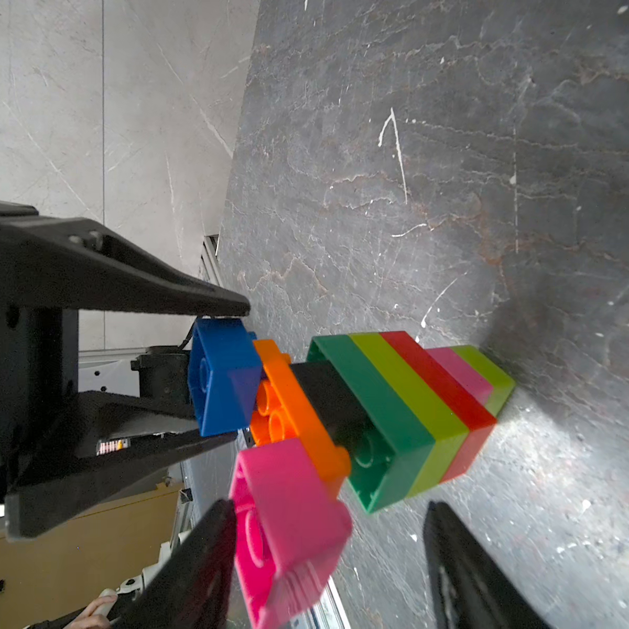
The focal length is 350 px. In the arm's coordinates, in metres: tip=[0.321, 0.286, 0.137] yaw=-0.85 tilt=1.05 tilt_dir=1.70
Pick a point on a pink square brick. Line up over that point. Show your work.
Pink square brick: pixel (295, 527)
Where the gripper would land: (338, 517)
Gap right in the picture ≈ 0.002 m
Gap up in the picture ≈ 0.002 m
Picture right, in the arm's axes = (cos(yaw), sin(yaw)) = (cos(-0.85), sin(-0.85)) = (0.660, -0.751)
Picture up, in the arm's axes = (-sin(yaw), cos(yaw)) = (0.751, 0.660)
Move = gap right × picture right + gap up × picture up = 0.002 × (0.660, -0.751) + 0.002 × (0.751, 0.660) = (0.003, 0.000) m
Target = tip + move = (0.321, 0.286) + (0.003, 0.000) = (0.324, 0.286) m
Length of the move = √(0.003² + 0.000²) = 0.003 m
Lined up to begin with (within 0.02 m)? 0.003 < 0.02, so yes
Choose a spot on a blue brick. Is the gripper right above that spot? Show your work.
Blue brick: pixel (225, 365)
Where the gripper would land: (338, 517)
Gap right in the picture ≈ -0.052 m
Gap up in the picture ≈ 0.035 m
Picture right, in the arm's axes = (cos(yaw), sin(yaw)) = (cos(-0.85), sin(-0.85)) = (0.660, -0.751)
Picture up, in the arm's axes = (-sin(yaw), cos(yaw)) = (0.751, 0.660)
Move = gap right × picture right + gap up × picture up = -0.052 × (0.660, -0.751) + 0.035 × (0.751, 0.660) = (-0.008, 0.062) m
Target = tip + move = (0.321, 0.286) + (-0.008, 0.062) = (0.313, 0.348) m
Length of the move = √((-0.008)² + 0.062²) = 0.063 m
Lined up (within 0.02 m)? 0.063 ≥ 0.02, so no
